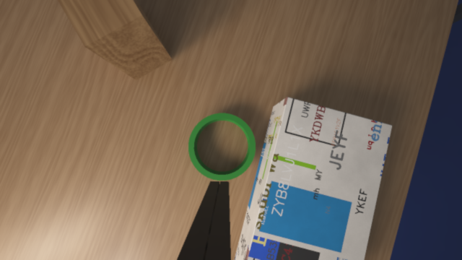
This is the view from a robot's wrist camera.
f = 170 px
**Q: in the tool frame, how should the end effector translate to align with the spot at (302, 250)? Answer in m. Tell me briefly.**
0.086 metres right and 0.108 metres down in the gripper frame.

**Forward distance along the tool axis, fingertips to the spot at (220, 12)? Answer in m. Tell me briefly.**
Close to 0.186 metres.

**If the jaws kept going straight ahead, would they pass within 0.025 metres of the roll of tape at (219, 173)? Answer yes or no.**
No

